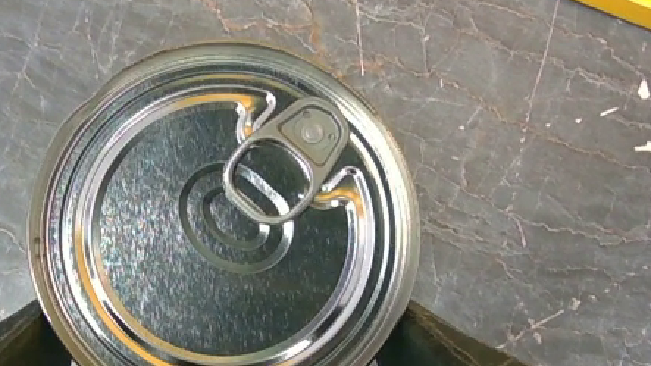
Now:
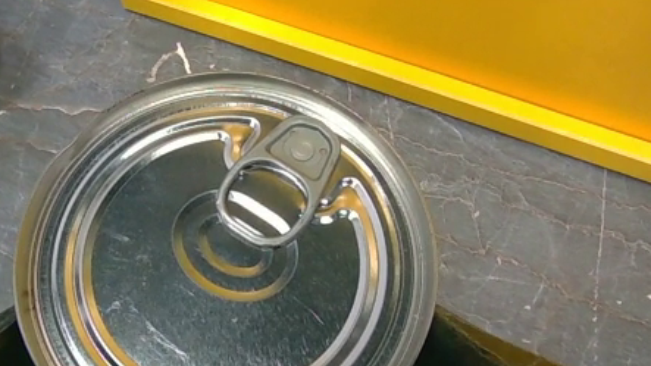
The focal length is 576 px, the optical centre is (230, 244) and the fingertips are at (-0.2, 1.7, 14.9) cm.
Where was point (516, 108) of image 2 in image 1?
out of view
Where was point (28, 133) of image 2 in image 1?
out of view
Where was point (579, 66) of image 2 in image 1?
out of view
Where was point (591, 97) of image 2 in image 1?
out of view
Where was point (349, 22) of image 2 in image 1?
out of view
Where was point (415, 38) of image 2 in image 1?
out of view
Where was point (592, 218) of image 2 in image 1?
[538, 45]
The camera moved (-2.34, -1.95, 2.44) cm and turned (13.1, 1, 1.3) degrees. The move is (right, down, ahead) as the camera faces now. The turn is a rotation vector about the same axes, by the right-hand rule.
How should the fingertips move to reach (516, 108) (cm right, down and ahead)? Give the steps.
Same point in image 1: out of view, so can't triangulate
Depth by eye ~ 23.4 cm
Right of the camera = (x - centre x) * depth / focal length = (516 - 230) * 23.4 / 576 = 11.6 cm
Down from the camera = (y - centre y) * depth / focal length = (108 - 244) * 23.4 / 576 = -5.5 cm
From the fingertips = (right, down, depth) - fingertips = (11.6, -5.5, 23.4) - (-0.2, 1.7, 14.9) = (11.8, -7.2, 8.5) cm
Between the fingers? no
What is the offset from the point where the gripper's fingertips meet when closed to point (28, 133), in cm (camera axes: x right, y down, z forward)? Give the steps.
Same point in image 1: out of view, so can't triangulate
Depth by eye ~ 25.5 cm
Right of the camera = (x - centre x) * depth / focal length = (28 - 230) * 25.5 / 576 = -8.9 cm
Down from the camera = (y - centre y) * depth / focal length = (133 - 244) * 25.5 / 576 = -4.9 cm
From the fingertips = (right, down, depth) - fingertips = (-8.9, -4.9, 25.5) - (-0.2, 1.7, 14.9) = (-8.7, -6.6, 10.6) cm
Between the fingers? no
